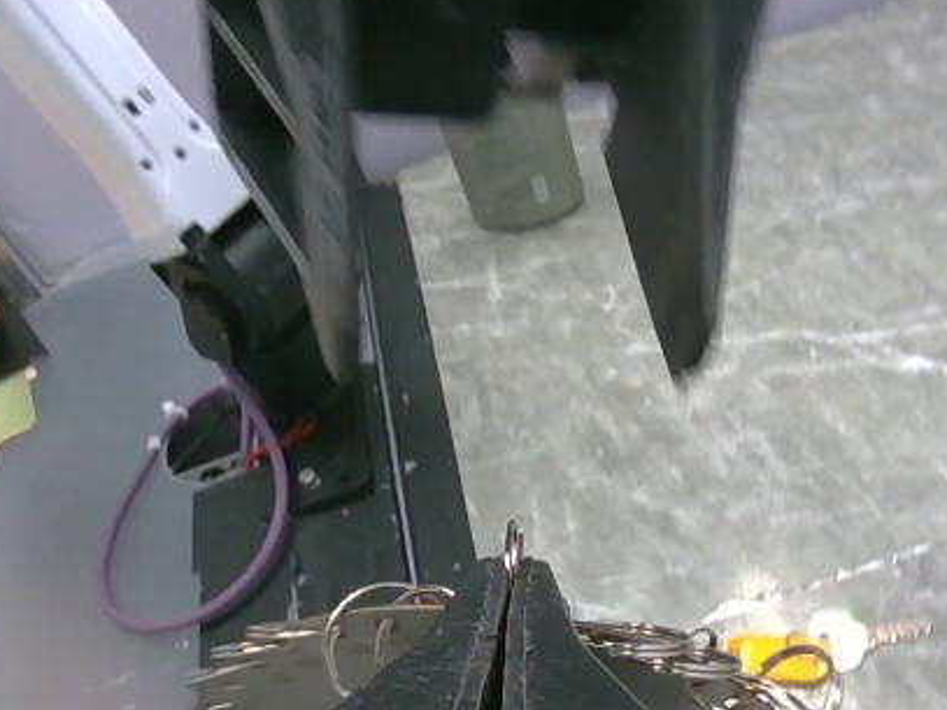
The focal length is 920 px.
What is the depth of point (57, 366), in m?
0.705
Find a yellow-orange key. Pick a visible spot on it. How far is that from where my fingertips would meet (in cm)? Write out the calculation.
Where the fingertips would meet: pixel (510, 579), depth: about 14.9 cm
Yellow-orange key: pixel (782, 657), depth: about 40.6 cm
Ahead = object depth - fingertip depth = 40.6 - 14.9 = 25.7 cm
Right of the fingertips: about 11.2 cm
Down from the fingertips: about 6.7 cm
Distance = sqrt(ahead^2 + right^2 + down^2) = sqrt(25.7^2 + 11.2^2 + 6.7^2) = 28.8 cm
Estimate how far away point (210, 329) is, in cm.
50.4
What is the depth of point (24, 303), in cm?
77.8
